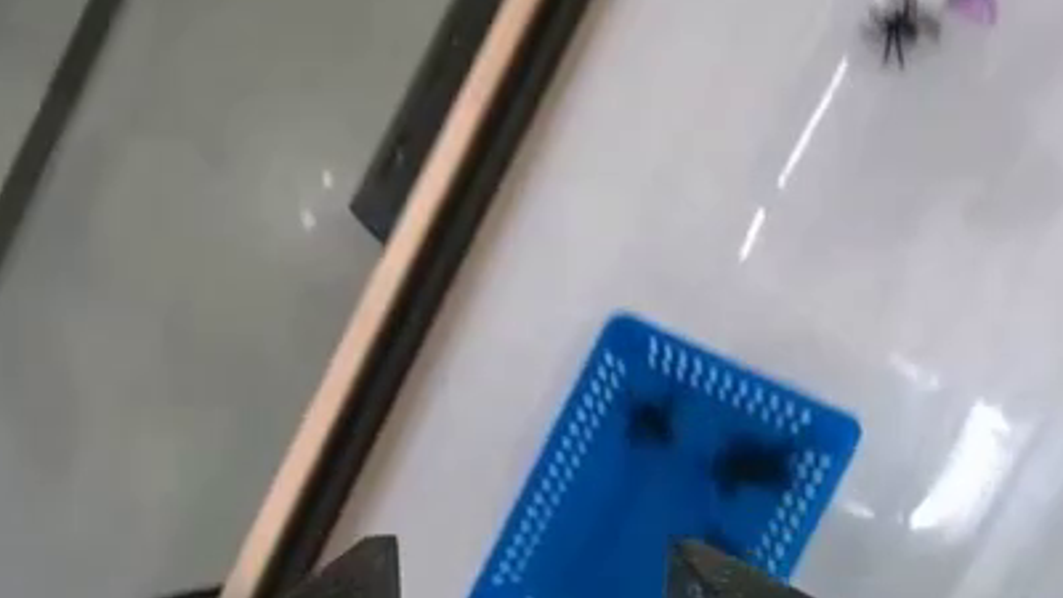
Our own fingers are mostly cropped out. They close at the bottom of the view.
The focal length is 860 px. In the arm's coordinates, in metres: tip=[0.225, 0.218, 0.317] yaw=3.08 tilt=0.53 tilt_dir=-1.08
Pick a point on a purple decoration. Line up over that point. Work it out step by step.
Purple decoration: at (971, 1)
Spot straight below the gripper: (680, 526)
Offset right in the image ≈ 0.137 m
Offset up in the image ≈ 0.238 m
Image right, in the arm's axes = (cos(yaw), sin(yaw)) = (cos(3.08), sin(3.08)) = (-0.998, 0.062)
Image up, in the arm's axes = (-sin(yaw), cos(yaw)) = (-0.062, -0.998)
Move = offset right × image right + offset up × image up = 0.137 × (-0.998, 0.062) + 0.238 × (-0.062, -0.998) = (-0.151, -0.229) m
Goal = tip + move = (0.225, 0.218) + (-0.151, -0.229) = (0.074, -0.011) m
Distance to move = √((-0.151)² + (-0.229)²) = 0.274 m
Already lined up (within 0.02 m)? 0.274 ≥ 0.02, so no
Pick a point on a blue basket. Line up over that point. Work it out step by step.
Blue basket: at (694, 453)
Spot straight below the gripper: (680, 526)
Offset right in the image ≈ 0.008 m
Offset up in the image ≈ 0.036 m
Image right, in the arm's axes = (cos(yaw), sin(yaw)) = (cos(3.08), sin(3.08)) = (-0.998, 0.062)
Image up, in the arm's axes = (-sin(yaw), cos(yaw)) = (-0.062, -0.998)
Move = offset right × image right + offset up × image up = 0.008 × (-0.998, 0.062) + 0.036 × (-0.062, -0.998) = (-0.010, -0.035) m
Goal = tip + move = (0.225, 0.218) + (-0.010, -0.035) = (0.215, 0.183) m
Distance to move = √((-0.010)² + (-0.035)²) = 0.036 m
Already lined up (within 0.02 m)? 0.036 ≥ 0.02, so no
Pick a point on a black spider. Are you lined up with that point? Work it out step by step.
Black spider: at (902, 19)
Spot straight below the gripper: (680, 526)
Offset right in the image ≈ 0.108 m
Offset up in the image ≈ 0.233 m
Image right, in the arm's axes = (cos(yaw), sin(yaw)) = (cos(3.08), sin(3.08)) = (-0.998, 0.062)
Image up, in the arm's axes = (-sin(yaw), cos(yaw)) = (-0.062, -0.998)
Move = offset right × image right + offset up × image up = 0.108 × (-0.998, 0.062) + 0.233 × (-0.062, -0.998) = (-0.122, -0.226) m
Goal = tip + move = (0.225, 0.218) + (-0.122, -0.226) = (0.103, -0.008) m
Distance to move = √((-0.122)² + (-0.226)²) = 0.257 m
Lined up (within 0.02 m)? 0.257 ≥ 0.02, so no
